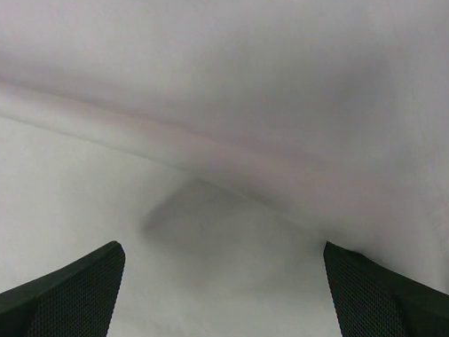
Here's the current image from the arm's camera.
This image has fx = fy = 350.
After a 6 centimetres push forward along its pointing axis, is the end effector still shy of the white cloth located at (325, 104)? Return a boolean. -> False
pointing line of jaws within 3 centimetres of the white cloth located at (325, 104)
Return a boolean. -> False
